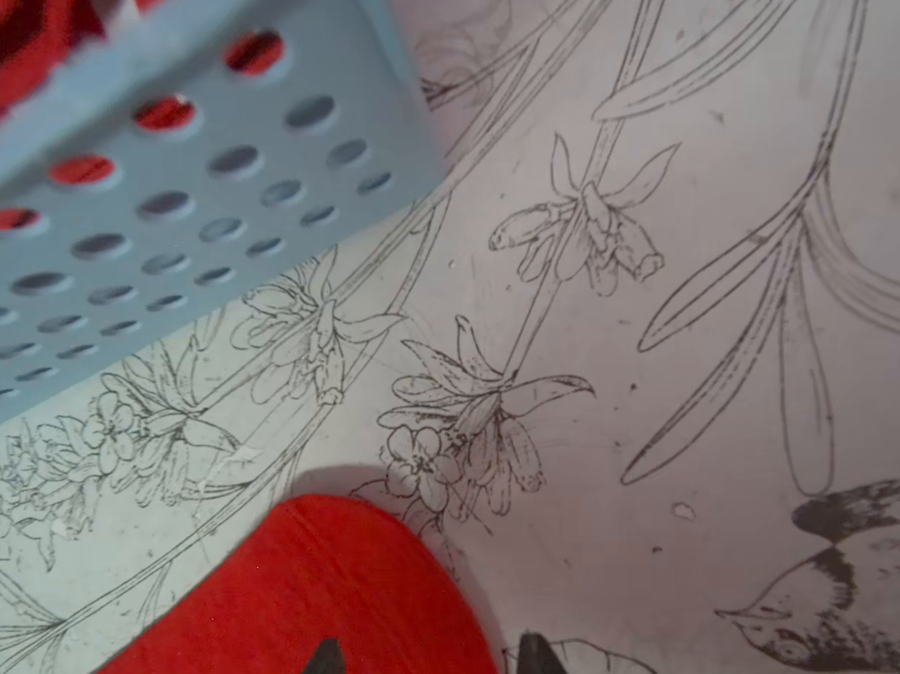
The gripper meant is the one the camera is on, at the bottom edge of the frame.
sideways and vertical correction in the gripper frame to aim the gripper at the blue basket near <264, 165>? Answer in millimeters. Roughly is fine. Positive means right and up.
-30, 82
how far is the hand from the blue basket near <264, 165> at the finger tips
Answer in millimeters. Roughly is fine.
93
